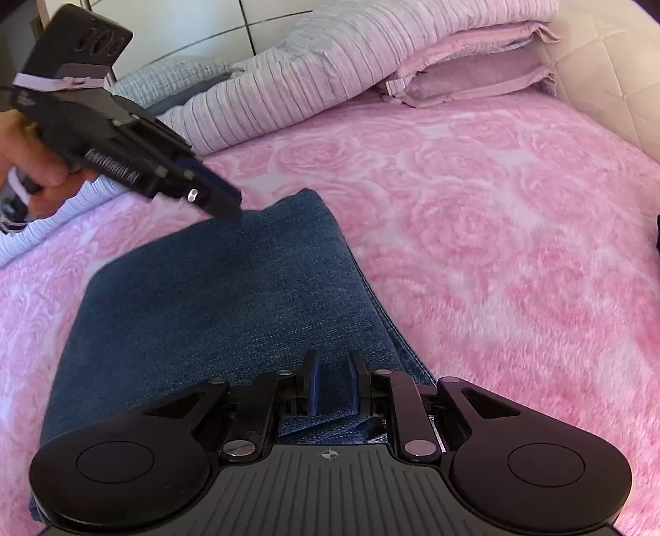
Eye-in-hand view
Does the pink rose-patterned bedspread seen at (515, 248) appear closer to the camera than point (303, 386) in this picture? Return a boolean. False
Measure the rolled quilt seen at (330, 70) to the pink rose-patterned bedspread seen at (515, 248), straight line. 367 mm
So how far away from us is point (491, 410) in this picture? 71 mm
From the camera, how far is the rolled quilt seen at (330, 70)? 372 mm
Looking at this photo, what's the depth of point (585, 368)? 132 mm
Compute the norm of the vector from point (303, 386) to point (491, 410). 59 mm
